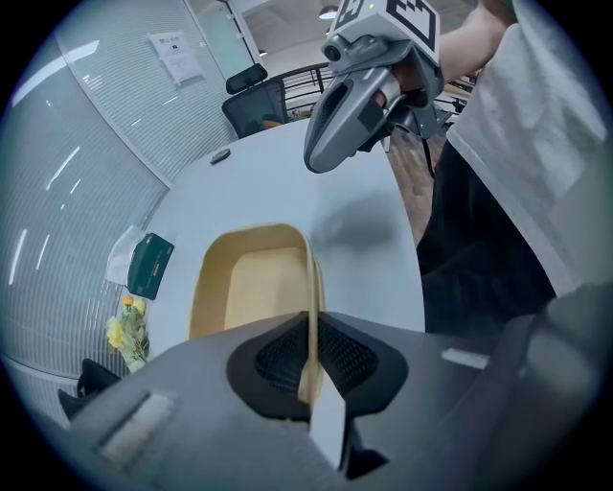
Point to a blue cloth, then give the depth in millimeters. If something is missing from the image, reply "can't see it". can't see it
